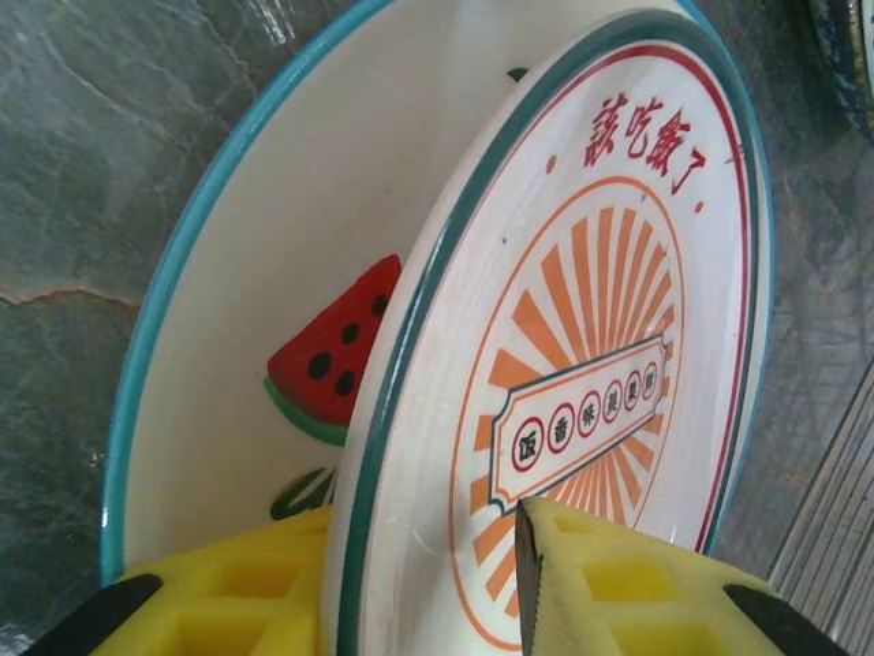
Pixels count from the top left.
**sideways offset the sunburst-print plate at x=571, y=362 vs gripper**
0.030 m to the right

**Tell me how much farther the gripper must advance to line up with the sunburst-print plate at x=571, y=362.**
0.038 m

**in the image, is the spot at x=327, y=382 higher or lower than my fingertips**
higher

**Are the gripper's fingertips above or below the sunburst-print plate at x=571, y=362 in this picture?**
below

